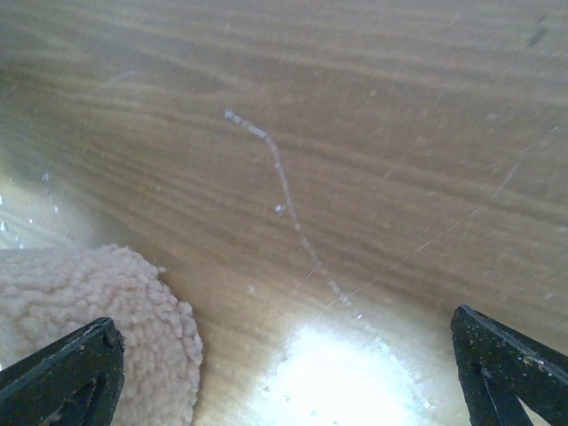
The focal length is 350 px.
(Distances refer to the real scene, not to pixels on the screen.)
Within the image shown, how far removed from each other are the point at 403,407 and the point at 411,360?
1.6cm

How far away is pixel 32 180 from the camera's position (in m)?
0.18

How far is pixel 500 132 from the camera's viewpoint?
90 mm

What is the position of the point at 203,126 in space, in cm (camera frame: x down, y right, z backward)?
(-3.3, -3.1, -13.0)

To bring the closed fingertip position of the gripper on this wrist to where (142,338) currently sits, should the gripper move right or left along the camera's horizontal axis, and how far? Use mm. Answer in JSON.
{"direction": "left", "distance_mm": 50}

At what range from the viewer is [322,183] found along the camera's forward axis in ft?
0.37

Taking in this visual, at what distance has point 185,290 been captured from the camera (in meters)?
0.14

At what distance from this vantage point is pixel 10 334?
0.299 ft

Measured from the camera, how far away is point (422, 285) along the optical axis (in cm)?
10.1

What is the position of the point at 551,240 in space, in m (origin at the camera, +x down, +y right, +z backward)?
(0.007, 0.067, -0.087)

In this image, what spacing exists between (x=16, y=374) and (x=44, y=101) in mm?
154

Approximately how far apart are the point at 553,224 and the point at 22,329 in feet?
0.47

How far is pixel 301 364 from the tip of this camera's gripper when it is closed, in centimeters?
3.1

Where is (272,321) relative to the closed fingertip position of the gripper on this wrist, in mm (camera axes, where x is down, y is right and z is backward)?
(5, -5, -28)

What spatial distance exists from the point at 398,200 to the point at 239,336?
3.01 inches

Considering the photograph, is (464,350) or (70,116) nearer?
(464,350)

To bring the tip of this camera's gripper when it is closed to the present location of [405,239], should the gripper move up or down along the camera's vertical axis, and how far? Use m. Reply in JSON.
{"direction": "up", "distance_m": 0.026}

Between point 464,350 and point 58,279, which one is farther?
point 58,279

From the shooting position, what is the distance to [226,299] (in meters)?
0.13

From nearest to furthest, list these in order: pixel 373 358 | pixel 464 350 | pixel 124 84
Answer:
pixel 464 350, pixel 373 358, pixel 124 84

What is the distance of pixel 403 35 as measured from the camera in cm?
9.8

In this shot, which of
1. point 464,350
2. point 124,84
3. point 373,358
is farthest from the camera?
point 124,84

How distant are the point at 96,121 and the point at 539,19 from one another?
0.16m

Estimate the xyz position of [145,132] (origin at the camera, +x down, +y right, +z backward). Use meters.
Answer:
(-0.034, -0.058, -0.143)

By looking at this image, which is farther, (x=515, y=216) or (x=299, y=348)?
(x=299, y=348)

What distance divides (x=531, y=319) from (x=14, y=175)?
237 mm

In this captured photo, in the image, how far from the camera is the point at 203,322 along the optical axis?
0.14 meters
